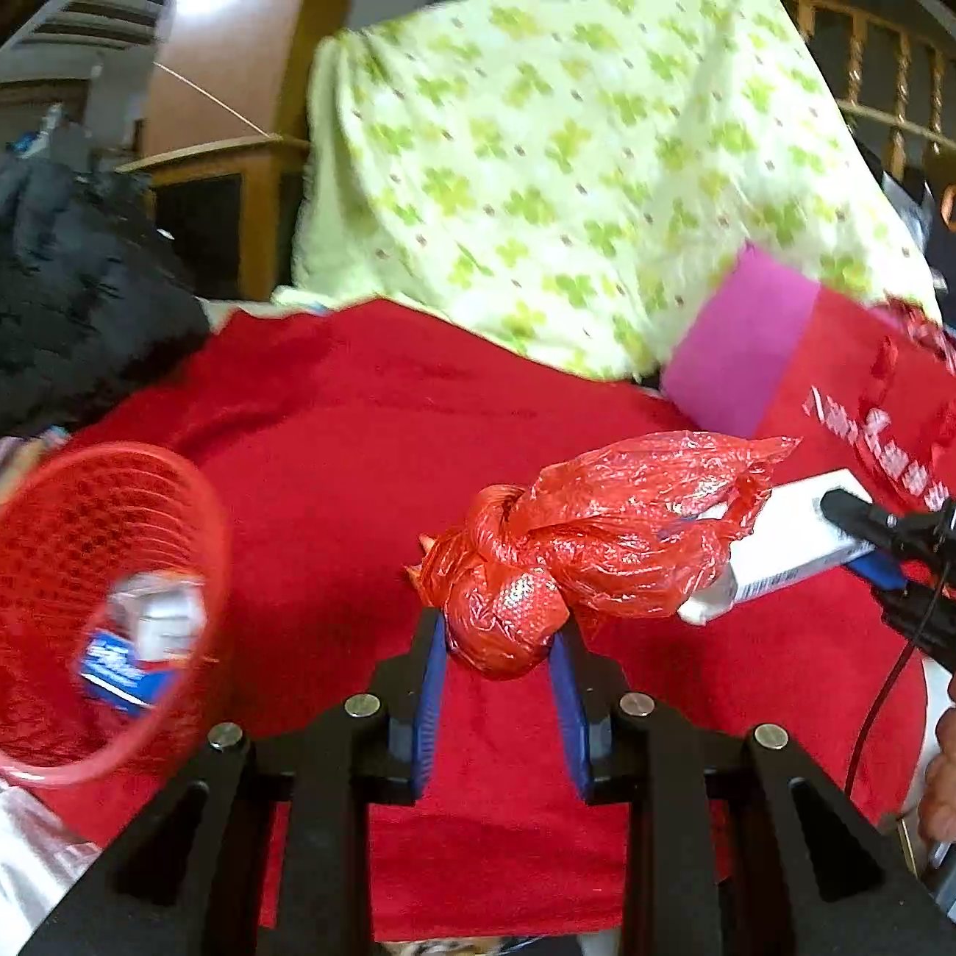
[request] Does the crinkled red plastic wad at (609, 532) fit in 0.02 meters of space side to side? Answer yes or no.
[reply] no
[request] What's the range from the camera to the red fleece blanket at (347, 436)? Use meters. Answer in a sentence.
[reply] The distance between the lens and the red fleece blanket at (347, 436) is 0.546 meters.
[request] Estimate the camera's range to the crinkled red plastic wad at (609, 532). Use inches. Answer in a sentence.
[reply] The crinkled red plastic wad at (609, 532) lies at roughly 4.4 inches from the camera.
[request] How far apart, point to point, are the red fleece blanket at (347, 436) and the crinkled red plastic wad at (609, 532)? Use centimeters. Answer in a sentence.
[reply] The crinkled red plastic wad at (609, 532) lies at a distance from the red fleece blanket at (347, 436) of about 49.2 centimeters.
